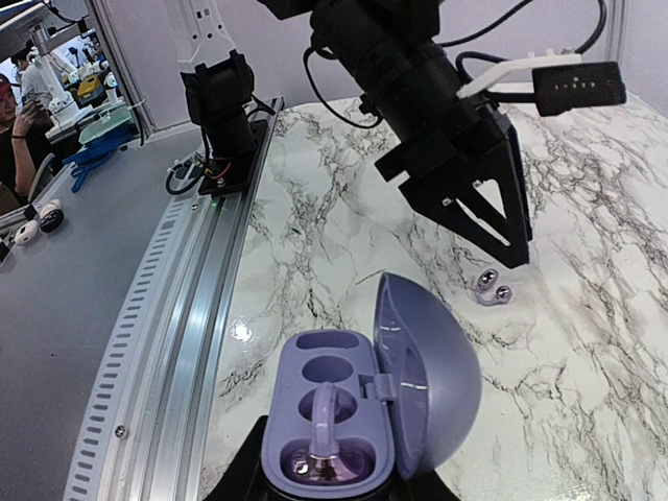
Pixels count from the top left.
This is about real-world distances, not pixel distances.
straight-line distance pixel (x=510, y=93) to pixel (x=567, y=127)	13.8 in
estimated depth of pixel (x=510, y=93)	6.9 in
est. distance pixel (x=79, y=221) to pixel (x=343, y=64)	19.4 in
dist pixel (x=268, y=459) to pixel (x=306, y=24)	25.5 in
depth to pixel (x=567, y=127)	16.4 in
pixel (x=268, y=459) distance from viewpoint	2.4 in
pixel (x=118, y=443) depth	8.6 in
